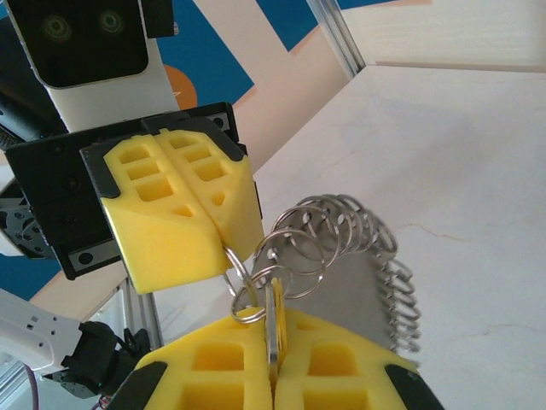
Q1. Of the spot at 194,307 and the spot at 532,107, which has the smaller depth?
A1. The spot at 532,107.

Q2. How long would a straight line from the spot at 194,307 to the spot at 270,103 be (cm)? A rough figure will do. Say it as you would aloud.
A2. Forty-nine centimetres.

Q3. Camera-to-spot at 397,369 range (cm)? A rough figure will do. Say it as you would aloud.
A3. Six centimetres.

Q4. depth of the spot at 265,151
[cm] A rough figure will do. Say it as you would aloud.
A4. Eighty-four centimetres.

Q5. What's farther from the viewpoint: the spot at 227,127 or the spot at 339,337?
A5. The spot at 227,127.

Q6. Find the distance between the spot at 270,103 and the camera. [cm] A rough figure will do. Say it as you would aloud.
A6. Eighty centimetres.

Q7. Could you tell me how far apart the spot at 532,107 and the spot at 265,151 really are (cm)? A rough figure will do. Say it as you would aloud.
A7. Fifty-four centimetres.

